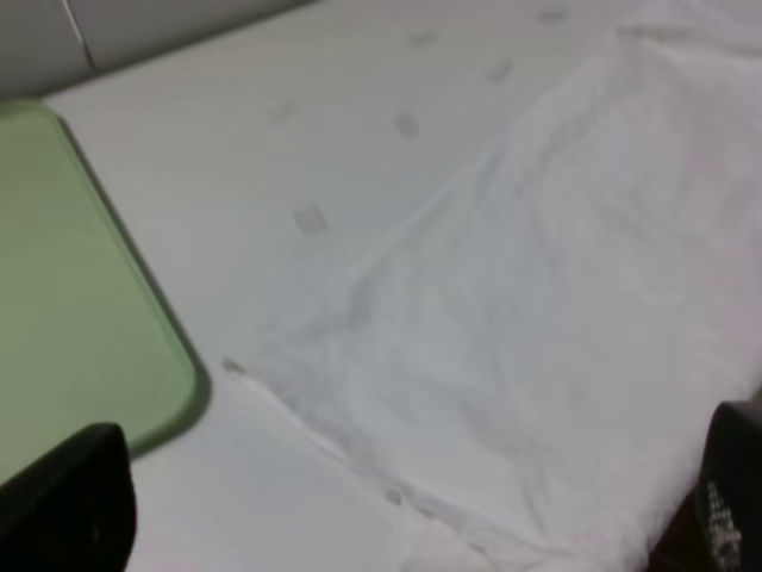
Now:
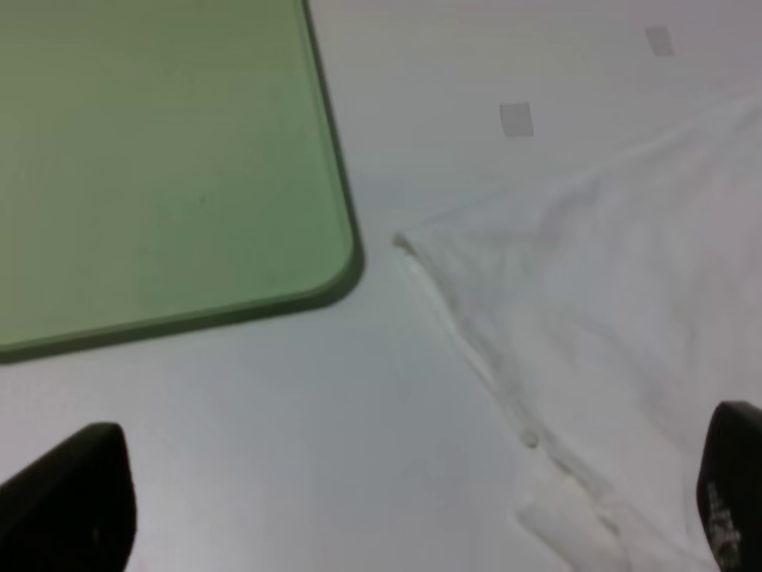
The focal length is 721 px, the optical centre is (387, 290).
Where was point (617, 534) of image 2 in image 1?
[485, 552]
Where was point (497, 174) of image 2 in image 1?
[299, 278]
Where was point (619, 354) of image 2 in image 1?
[443, 398]
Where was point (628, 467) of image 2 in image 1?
[477, 492]
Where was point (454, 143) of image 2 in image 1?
[254, 262]
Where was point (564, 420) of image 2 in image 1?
[415, 470]
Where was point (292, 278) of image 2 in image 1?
[138, 428]
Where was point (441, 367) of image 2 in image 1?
[298, 463]
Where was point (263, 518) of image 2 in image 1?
out of view
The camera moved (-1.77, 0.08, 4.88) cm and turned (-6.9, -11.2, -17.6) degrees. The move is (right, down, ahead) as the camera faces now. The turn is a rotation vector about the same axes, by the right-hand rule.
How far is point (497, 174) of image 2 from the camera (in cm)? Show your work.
In image 1: (299, 278)
Lens distortion: small
Without the rotation = (299, 278) rotated by (6.9, 11.2, 17.6) degrees = (459, 187)
Shift in x = 459 − 497 = -38 px
Pixels from centre = 459 − 387 = 72 px
Depth = (focal length × move right − pixels from centre × move ahead) / shift = (721 × (-1.77) − 72 × 4.88) / (-38) = (-1276.17 − 351.36) / (-38) = -1627.53 / (-38) = 42.8 cm
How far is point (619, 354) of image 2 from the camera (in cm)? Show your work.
In image 1: (443, 398)
Lens distortion: small
Without the rotation = (443, 398) rotated by (6.9, 11.2, 17.6) degrees = (562, 347)
Shift in x = 562 − 619 = -57 px
Pixels from centre = 562 − 387 = 175 px
Depth = (focal length × move right − pixels from centre × move ahead) / shift = (721 × (-1.77) − 175 × 4.88) / (-57) = (-1276.17 − 854) / (-57) = -2130.17 / (-57) = 37.4 cm
